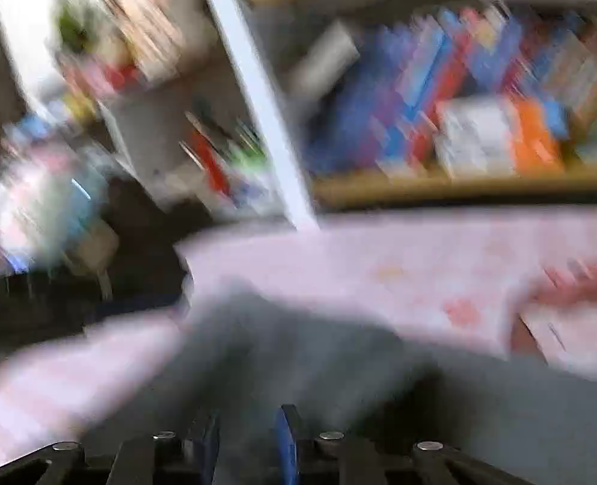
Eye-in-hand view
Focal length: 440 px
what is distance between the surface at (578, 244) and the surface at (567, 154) 16.4 cm
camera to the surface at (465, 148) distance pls 49.9 cm
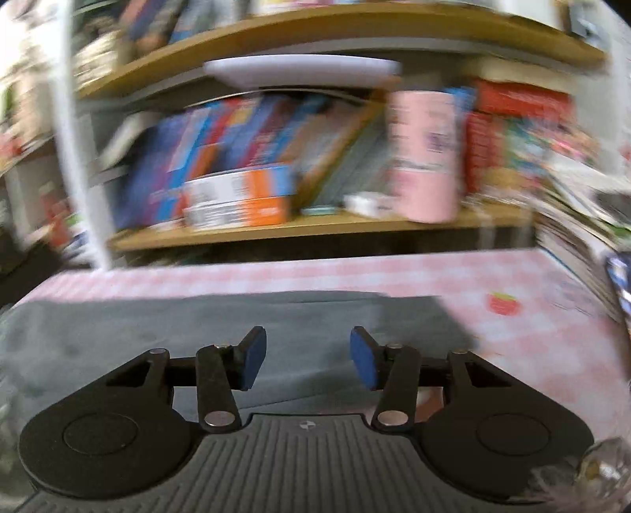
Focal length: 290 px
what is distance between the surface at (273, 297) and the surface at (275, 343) 6.6 cm
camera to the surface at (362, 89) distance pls 34.2 cm
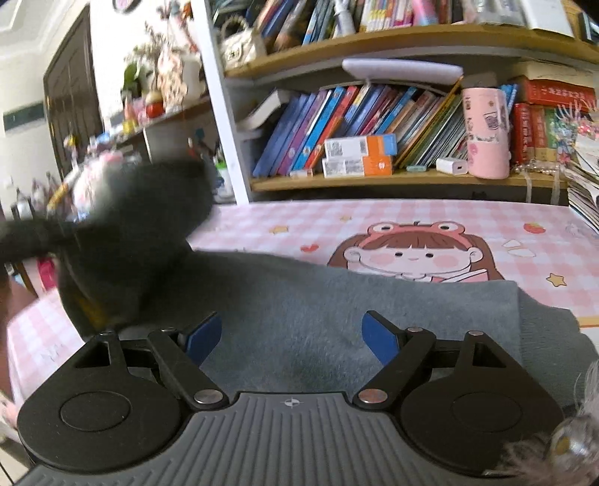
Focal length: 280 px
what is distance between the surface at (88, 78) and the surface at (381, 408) 201.6 cm
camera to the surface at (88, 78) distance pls 116.1 cm
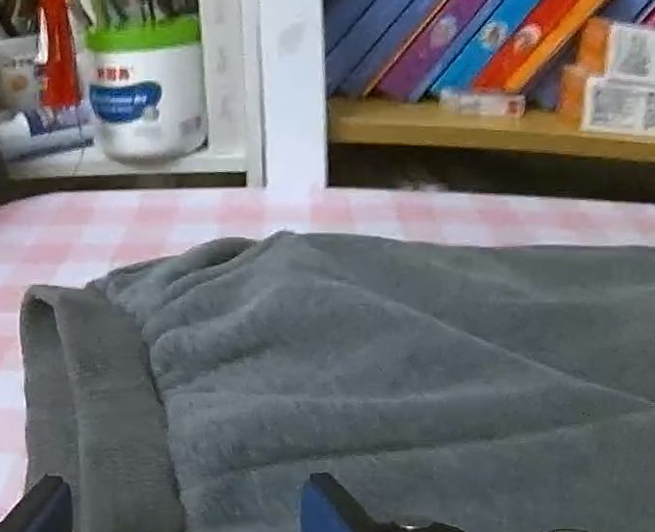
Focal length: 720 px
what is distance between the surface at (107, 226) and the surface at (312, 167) 13.6 cm
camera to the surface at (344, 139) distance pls 47.7 cm
